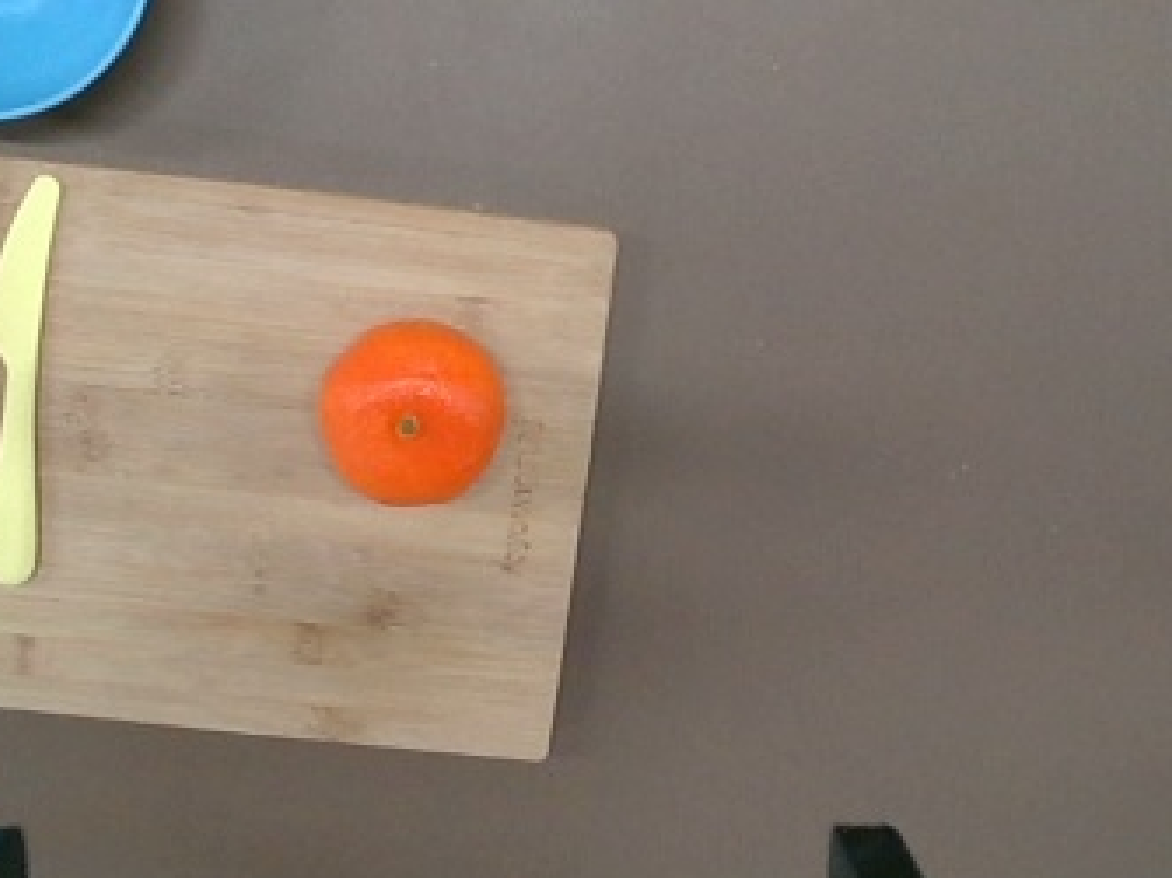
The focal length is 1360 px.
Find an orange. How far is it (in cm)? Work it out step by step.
Pixel: (411, 397)
Opposite edges: (320, 412), (505, 412)
Apparent span = 505 - 320 = 185 px
Real span ≈ 7.2 cm
Depth = focal length * real span / apparent span = 1360 * 7.2 / 185 = 52.9 cm
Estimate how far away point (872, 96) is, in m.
0.576
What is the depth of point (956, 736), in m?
0.624
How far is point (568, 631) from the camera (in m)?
0.606
